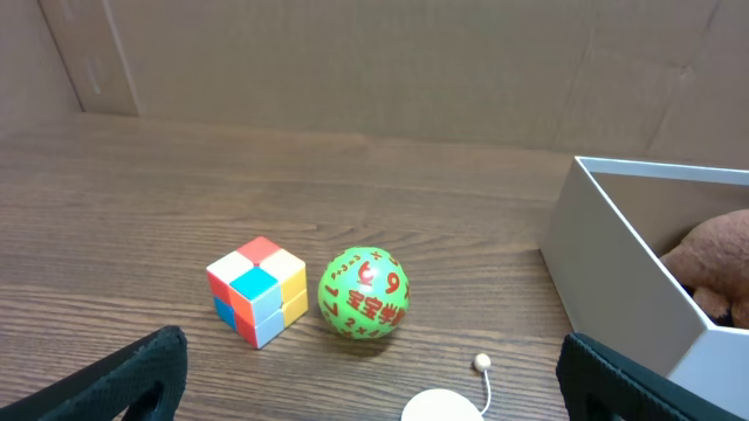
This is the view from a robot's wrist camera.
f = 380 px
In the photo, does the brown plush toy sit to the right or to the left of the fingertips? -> Right.
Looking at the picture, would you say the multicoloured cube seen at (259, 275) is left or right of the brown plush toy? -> Left.
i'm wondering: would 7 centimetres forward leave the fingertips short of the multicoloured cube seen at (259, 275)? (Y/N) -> Y.
